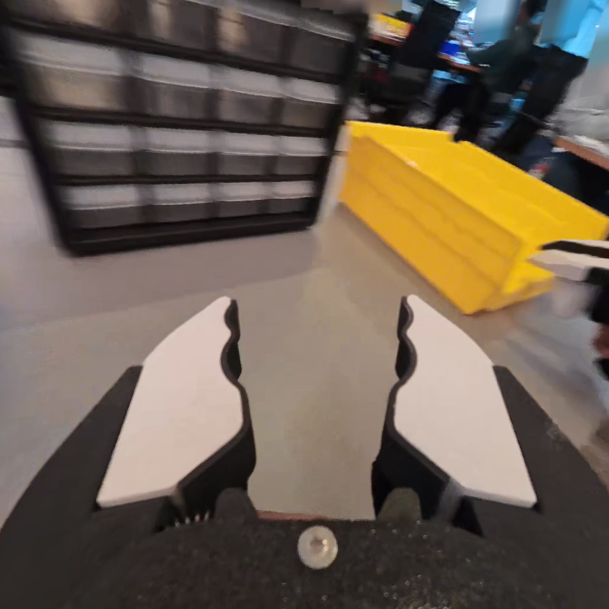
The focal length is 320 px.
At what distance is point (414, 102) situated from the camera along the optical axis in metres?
2.877

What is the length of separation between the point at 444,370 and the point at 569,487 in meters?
0.035

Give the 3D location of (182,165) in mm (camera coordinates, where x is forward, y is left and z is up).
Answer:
(301, 106, 122)

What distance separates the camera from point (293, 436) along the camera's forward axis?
0.216 meters

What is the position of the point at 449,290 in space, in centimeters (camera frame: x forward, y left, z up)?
(35.9, -16.6, 1.5)

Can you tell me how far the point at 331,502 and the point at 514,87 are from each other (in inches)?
158.86

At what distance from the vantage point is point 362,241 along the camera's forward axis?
1.408 feet

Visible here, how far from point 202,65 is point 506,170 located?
1.384ft

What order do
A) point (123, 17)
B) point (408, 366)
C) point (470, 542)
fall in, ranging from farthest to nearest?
point (123, 17)
point (408, 366)
point (470, 542)

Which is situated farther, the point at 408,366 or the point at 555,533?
the point at 408,366

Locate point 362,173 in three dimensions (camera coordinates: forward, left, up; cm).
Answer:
(43.8, -7.9, 17.4)

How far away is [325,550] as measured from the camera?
0.160 ft

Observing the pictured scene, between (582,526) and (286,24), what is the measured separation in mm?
330

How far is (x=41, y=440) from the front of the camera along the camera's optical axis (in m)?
0.188

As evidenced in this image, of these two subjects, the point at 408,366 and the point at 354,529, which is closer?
the point at 354,529

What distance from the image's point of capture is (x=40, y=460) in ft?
0.591

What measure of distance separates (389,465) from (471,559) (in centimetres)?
2.8

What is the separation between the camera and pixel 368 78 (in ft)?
8.717

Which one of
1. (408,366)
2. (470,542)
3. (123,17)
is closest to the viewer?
(470,542)

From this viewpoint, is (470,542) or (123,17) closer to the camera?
(470,542)

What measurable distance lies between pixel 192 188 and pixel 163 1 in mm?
125

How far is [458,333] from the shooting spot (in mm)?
99

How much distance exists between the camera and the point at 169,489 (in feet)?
0.197
